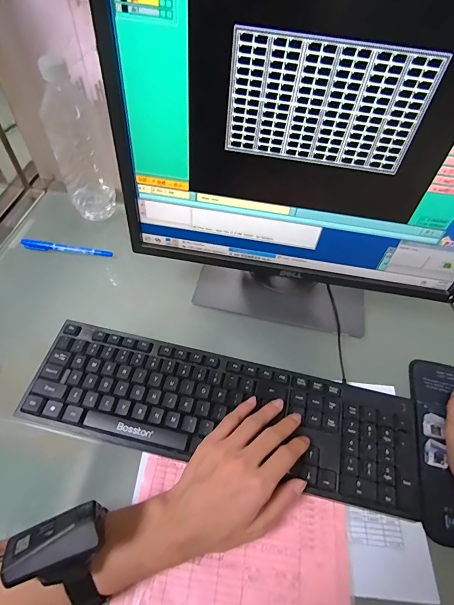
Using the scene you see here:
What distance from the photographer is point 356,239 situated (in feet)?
1.258

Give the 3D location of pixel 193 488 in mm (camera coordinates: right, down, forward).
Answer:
(-31, 169, 314)

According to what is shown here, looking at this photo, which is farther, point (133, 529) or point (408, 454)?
point (408, 454)

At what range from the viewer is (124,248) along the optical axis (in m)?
0.610

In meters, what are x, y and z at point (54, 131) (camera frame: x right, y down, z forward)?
(-0.245, -0.243, 0.488)

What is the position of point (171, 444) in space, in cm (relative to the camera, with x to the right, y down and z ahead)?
(-5.8, 15.0, 36.4)

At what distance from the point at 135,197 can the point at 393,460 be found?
0.398 metres

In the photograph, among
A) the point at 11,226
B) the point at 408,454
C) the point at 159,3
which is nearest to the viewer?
the point at 159,3

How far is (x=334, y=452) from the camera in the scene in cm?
36.7

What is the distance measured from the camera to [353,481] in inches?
13.85

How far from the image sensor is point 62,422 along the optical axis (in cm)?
37.3

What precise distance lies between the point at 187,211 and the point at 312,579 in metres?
0.384

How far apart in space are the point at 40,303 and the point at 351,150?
19.93 inches

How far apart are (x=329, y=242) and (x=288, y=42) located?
0.196 meters

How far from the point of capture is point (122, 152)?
1.132 ft

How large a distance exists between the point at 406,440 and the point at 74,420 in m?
0.362

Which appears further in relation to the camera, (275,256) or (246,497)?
(275,256)

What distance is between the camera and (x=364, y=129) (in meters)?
0.294

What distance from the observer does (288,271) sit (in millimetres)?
424

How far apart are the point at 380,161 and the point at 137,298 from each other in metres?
0.476

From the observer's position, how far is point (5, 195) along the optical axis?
0.599 m

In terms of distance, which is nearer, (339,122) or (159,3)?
(159,3)

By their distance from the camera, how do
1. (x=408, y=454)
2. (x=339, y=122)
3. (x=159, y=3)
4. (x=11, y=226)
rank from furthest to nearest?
(x=11, y=226) → (x=408, y=454) → (x=339, y=122) → (x=159, y=3)
